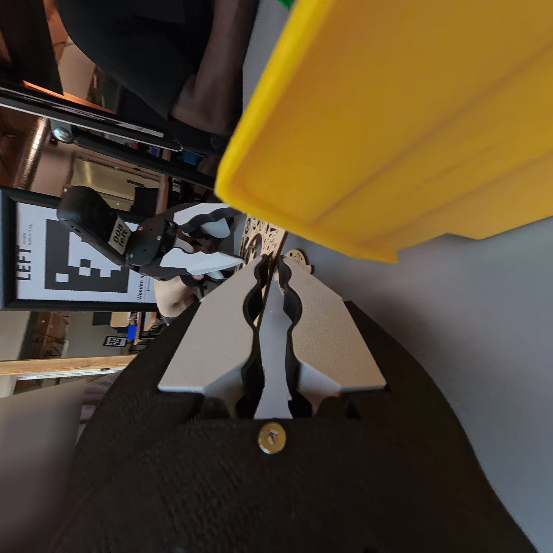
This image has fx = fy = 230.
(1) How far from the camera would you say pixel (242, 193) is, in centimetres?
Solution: 5.5
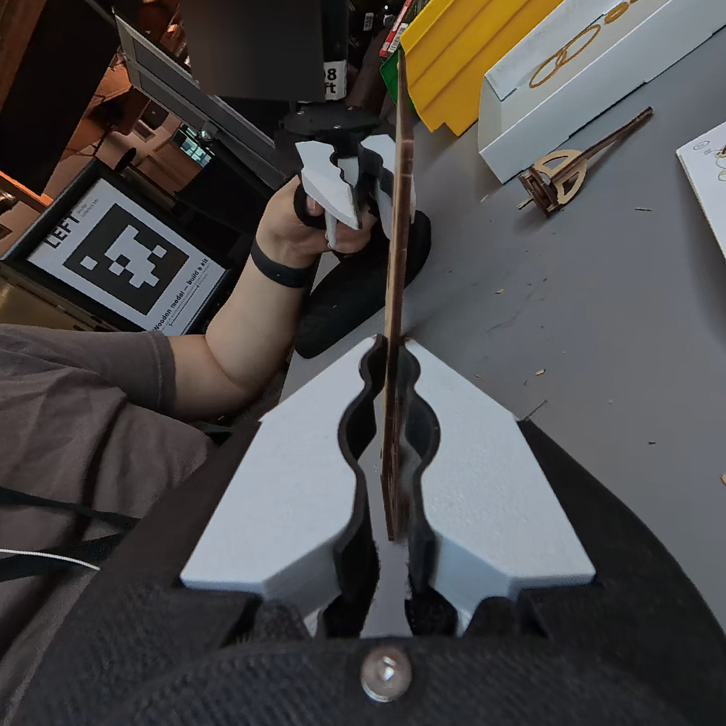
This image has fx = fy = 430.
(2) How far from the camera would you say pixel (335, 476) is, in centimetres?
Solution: 8.2
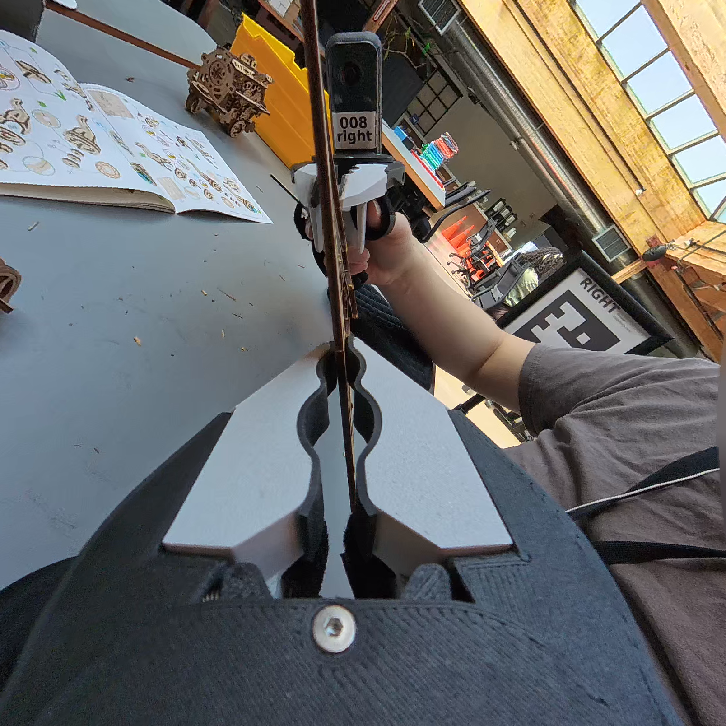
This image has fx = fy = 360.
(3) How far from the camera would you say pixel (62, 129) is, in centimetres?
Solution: 24.1
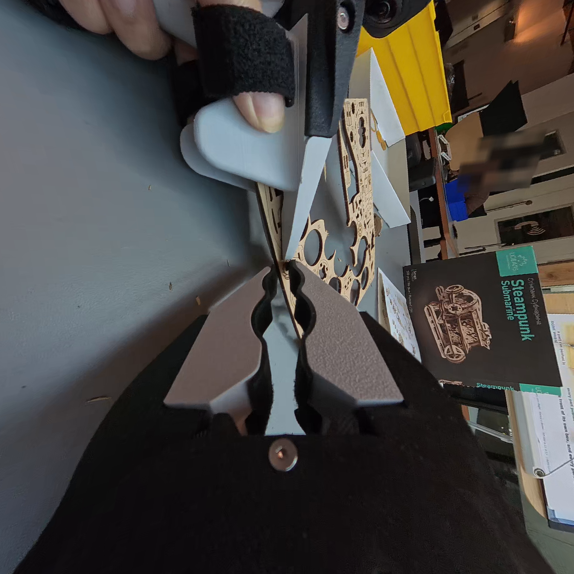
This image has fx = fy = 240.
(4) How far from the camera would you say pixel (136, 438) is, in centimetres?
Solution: 5.7
